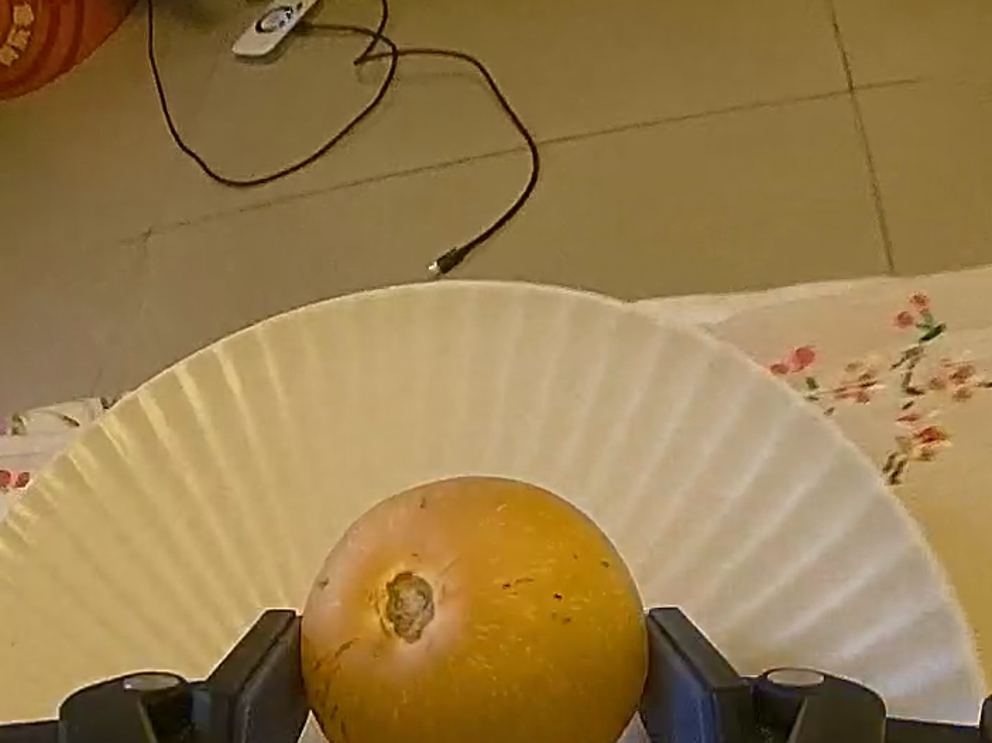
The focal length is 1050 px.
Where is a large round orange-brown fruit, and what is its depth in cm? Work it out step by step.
Position in the image: (476, 621)
Edges: (317, 718), (627, 574)
Size in pixels = √((627 − 317)² + (718 − 574)²) = 342 px
Real size ≈ 4.5 cm
Depth = focal length × real size ÷ size in pixels = 1050 × 4.5 ÷ 342 = 13.8 cm
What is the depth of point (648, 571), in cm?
17.8
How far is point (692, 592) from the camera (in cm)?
17.2
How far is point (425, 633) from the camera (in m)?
0.13
